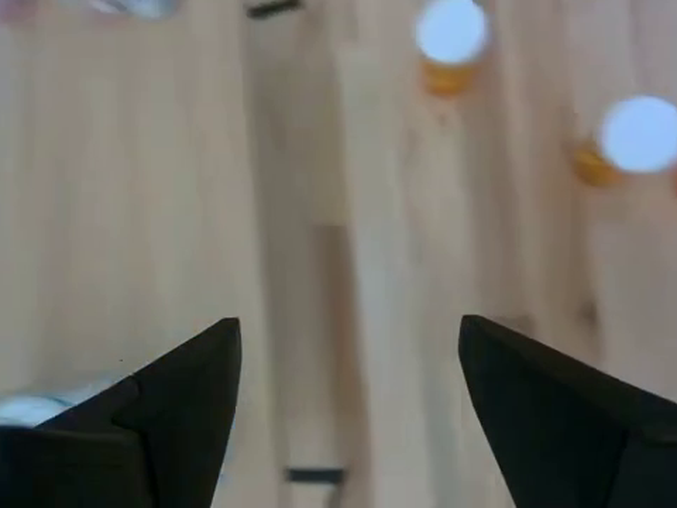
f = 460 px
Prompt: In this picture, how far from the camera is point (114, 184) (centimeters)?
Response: Approximately 25.0 cm.

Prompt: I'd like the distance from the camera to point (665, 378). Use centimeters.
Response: Approximately 33.7 cm.

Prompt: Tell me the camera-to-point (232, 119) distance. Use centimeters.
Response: Approximately 24.2 cm.

